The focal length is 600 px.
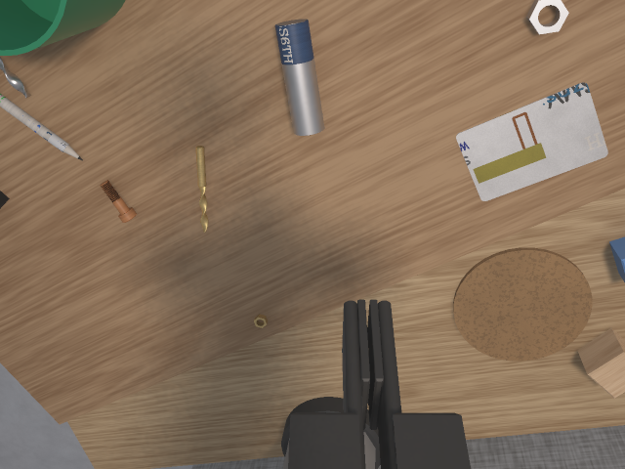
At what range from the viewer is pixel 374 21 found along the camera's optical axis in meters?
0.376

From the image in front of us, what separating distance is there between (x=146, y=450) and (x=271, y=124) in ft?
1.173

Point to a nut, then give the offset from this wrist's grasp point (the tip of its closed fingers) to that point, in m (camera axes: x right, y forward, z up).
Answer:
(554, 23), offset (0.130, 0.210, 0.147)

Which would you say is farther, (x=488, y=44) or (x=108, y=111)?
(x=108, y=111)

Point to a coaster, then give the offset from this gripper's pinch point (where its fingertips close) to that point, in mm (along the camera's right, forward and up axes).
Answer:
(522, 304), offset (145, 307, -30)

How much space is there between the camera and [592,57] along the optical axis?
369 millimetres

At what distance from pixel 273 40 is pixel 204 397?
1.050 feet

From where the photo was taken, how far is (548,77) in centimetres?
37.8

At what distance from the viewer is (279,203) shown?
17.45 inches

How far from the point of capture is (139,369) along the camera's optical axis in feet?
1.764

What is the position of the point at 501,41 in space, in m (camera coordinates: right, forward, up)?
(0.117, 0.372, 0.119)

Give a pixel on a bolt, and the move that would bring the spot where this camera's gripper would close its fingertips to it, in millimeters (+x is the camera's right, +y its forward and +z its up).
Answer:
[118,202], offset (-157, 304, 46)

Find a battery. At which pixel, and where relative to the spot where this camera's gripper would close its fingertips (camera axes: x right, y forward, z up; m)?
(300,76), offset (-0.020, 0.232, 0.121)

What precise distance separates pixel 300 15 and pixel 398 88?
0.078 metres

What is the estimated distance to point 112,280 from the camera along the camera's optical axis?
49.6 centimetres

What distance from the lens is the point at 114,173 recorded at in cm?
44.9

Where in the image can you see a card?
[533,143]

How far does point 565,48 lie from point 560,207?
0.108m

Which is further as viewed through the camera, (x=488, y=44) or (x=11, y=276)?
(x=11, y=276)

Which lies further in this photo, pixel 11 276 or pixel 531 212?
pixel 11 276

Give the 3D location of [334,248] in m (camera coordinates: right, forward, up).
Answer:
(0.017, 0.455, -0.011)

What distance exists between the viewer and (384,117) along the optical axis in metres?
0.403
